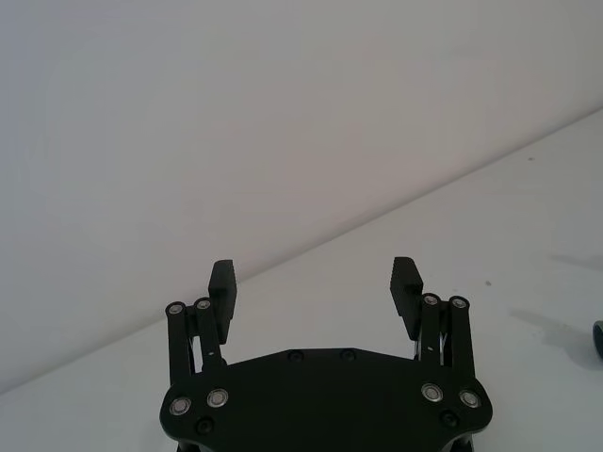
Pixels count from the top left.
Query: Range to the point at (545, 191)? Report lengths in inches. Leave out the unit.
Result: 17.5
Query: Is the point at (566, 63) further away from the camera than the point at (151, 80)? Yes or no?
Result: Yes.
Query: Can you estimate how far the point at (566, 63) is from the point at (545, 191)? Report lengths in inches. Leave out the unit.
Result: 9.6
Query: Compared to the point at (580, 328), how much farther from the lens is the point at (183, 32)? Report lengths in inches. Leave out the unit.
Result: 1.8
